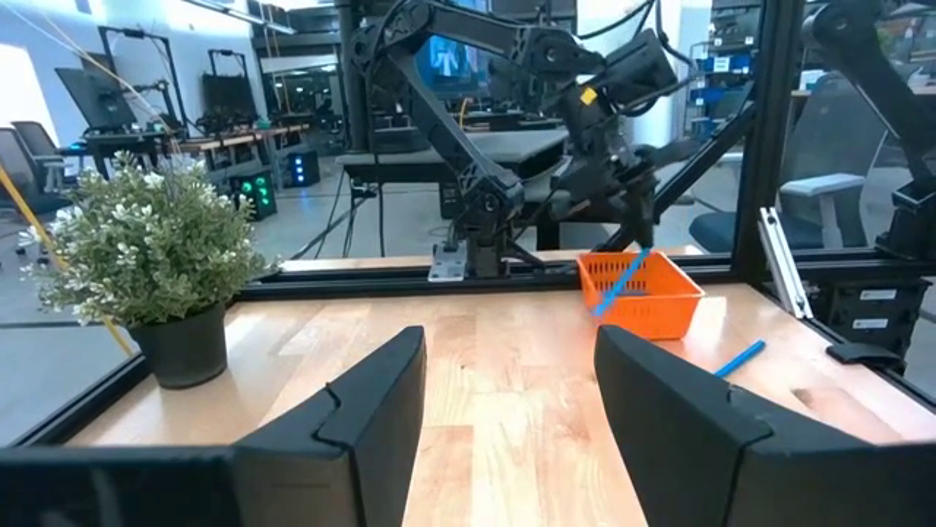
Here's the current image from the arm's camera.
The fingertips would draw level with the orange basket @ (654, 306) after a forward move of 356 mm.
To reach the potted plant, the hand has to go left.
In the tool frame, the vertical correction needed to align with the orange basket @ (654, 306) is 152 mm down.
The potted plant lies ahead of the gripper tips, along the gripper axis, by 272 mm.
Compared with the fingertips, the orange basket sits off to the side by 180 mm right.
